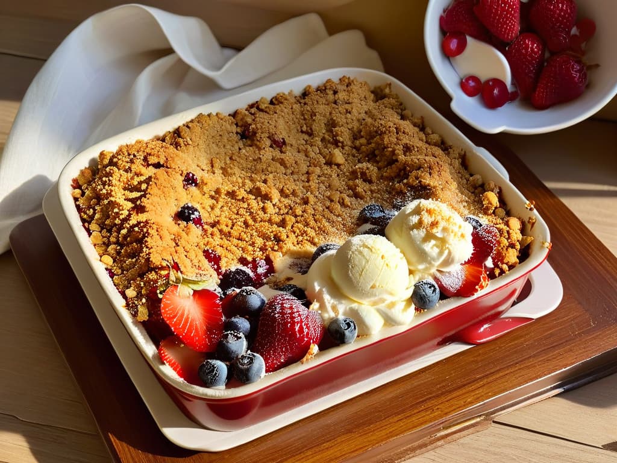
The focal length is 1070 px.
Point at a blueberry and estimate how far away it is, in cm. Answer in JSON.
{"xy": [247, 302], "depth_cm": 52.3}
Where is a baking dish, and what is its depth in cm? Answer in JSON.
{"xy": [338, 357], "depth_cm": 51.3}
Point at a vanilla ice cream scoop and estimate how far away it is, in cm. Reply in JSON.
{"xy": [363, 284], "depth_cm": 51.6}
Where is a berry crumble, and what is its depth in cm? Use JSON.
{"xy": [276, 216], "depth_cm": 59.1}
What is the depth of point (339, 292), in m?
0.526
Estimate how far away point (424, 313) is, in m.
0.530
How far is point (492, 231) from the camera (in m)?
0.556
